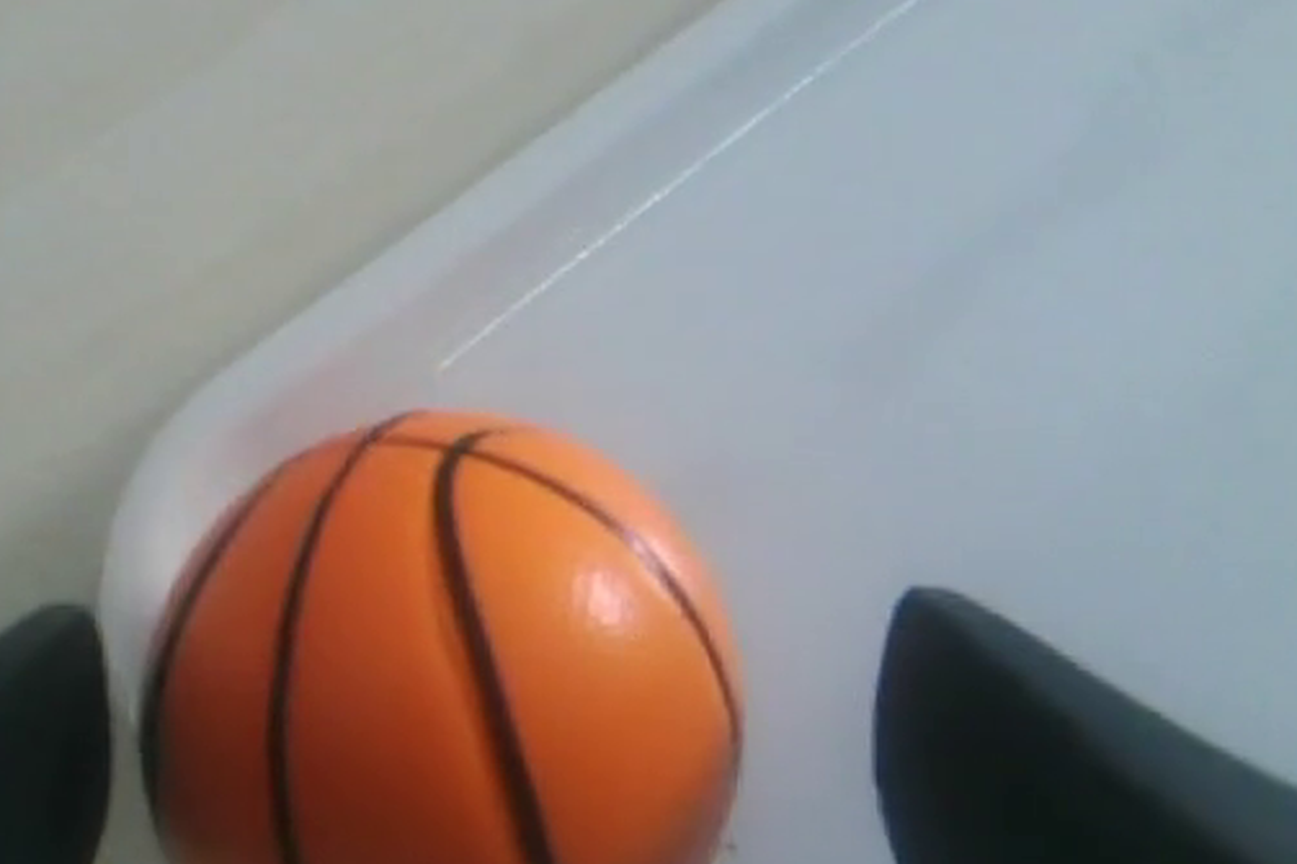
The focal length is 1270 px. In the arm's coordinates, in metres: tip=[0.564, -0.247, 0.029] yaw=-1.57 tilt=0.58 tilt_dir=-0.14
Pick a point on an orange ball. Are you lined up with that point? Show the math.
Orange ball: at (444, 726)
Where the gripper would land: (512, 745)
Gap right in the image ≈ -0.007 m
Gap up in the image ≈ 0.002 m
Image right, in the arm's axes = (cos(yaw), sin(yaw)) = (cos(-1.57), sin(-1.57)) = (0.001, -1.000)
Image up, in the arm's axes = (-sin(yaw), cos(yaw)) = (1.000, 0.001)
Move = gap right · image right + gap up · image up = -0.007 · (0.001, -1.000) + 0.002 · (1.000, 0.001) = (0.002, 0.007) m
Goal = tip + move = (0.564, -0.247) + (0.002, 0.007) = (0.566, -0.240) m
Distance to move = √(0.002² + 0.007²) = 0.007 m
Lined up (within 0.02 m)? 0.007 < 0.02, so yes
